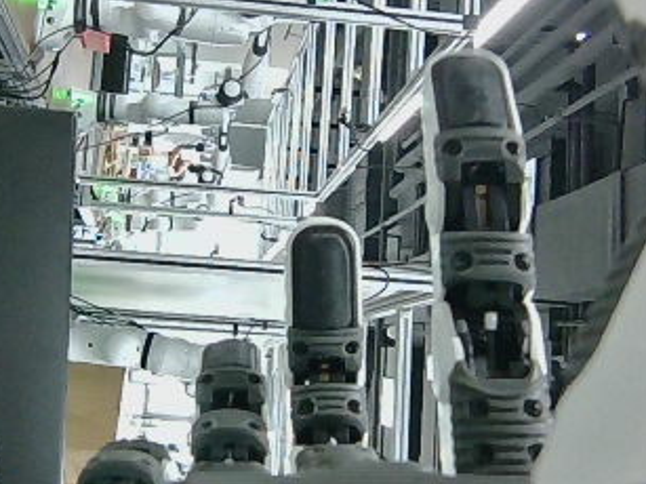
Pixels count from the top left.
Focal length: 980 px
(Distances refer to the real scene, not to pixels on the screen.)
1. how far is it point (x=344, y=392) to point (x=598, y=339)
12.1 centimetres
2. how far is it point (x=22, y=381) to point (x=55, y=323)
4.6 centimetres
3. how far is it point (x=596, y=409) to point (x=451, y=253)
9.3 centimetres
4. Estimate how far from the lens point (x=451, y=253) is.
19.1 centimetres
